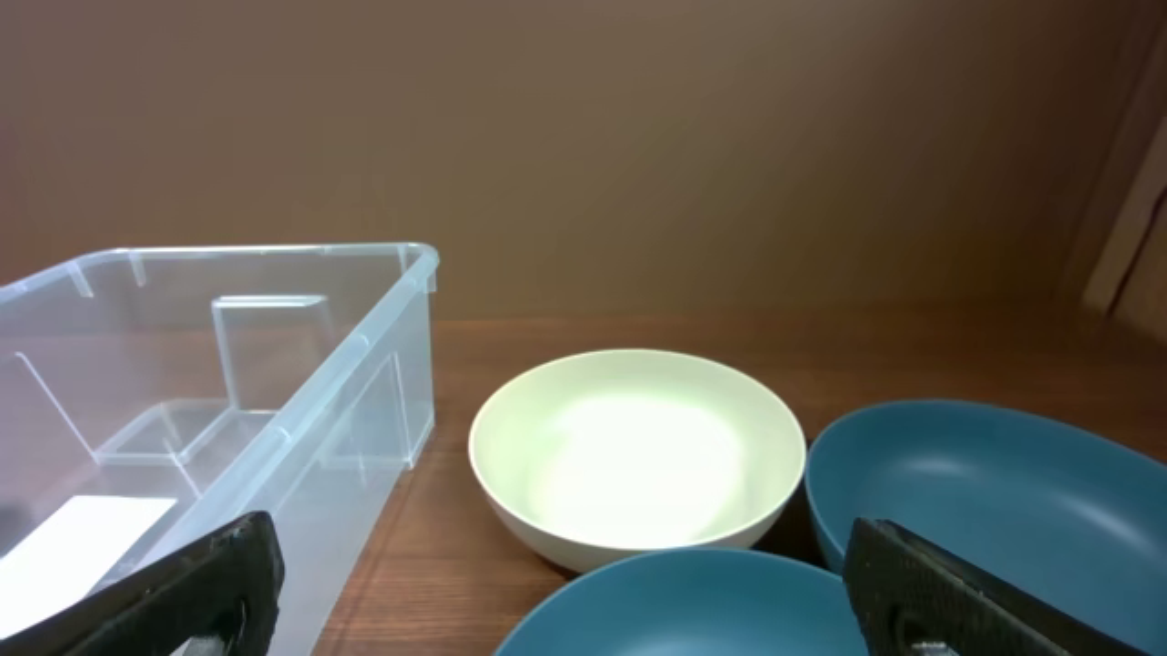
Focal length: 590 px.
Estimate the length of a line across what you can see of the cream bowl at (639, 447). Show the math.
Real size ≈ 19.3 cm
Edge pixels: (478, 478), (799, 429)
Apparent size = sqrt((799 - 478)^2 + (478 - 429)^2) = 325 px
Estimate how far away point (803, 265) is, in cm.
62.4
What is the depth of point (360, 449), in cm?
31.6
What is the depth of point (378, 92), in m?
0.54
